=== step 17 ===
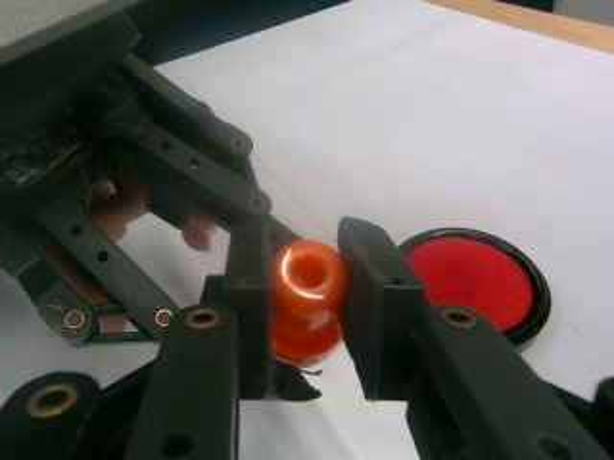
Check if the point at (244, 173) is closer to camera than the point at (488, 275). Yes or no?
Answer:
yes
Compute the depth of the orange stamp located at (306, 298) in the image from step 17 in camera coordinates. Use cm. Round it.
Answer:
9 cm
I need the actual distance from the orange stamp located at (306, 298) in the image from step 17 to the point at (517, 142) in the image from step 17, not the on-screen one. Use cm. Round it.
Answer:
25 cm
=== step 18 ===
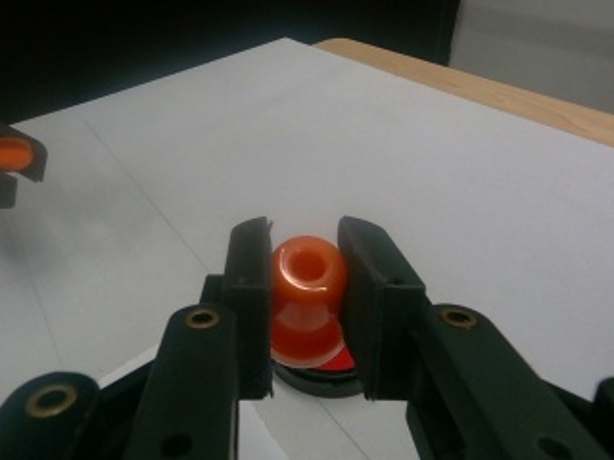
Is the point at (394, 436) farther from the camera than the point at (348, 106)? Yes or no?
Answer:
no
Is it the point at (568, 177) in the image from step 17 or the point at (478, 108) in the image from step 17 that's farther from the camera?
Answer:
the point at (478, 108) in the image from step 17
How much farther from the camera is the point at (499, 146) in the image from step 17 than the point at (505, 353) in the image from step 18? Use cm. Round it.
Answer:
22 cm
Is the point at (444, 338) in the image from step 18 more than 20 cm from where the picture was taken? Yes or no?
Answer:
no
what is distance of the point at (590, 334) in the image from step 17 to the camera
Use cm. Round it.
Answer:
19 cm
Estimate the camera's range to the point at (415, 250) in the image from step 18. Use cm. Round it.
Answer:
25 cm
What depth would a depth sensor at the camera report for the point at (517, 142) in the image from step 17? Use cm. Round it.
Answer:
29 cm
